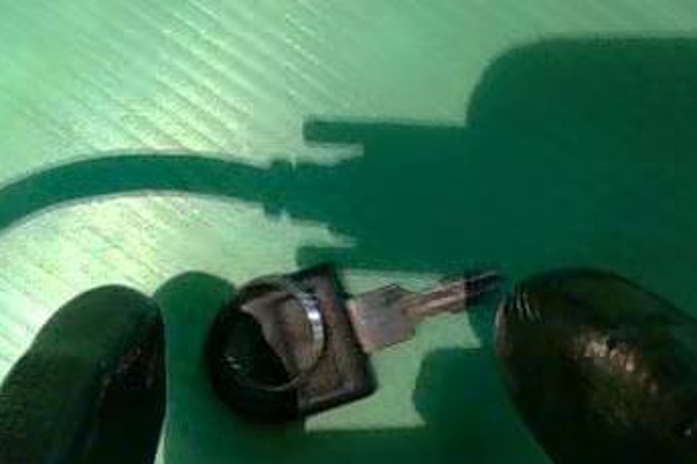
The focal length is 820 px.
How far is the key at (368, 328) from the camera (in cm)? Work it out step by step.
Actual size ≈ 4.0 cm
Endpoints: (207, 366), (474, 304)
Apparent size = √((474 - 207)² + (366 - 304)²) = 274 px
Distance = focal length · actual size / apparent size = 820 · 4.0 / 274 = 12.0 cm
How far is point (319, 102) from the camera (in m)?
0.12
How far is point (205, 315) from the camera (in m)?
0.12
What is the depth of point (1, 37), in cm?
12.3
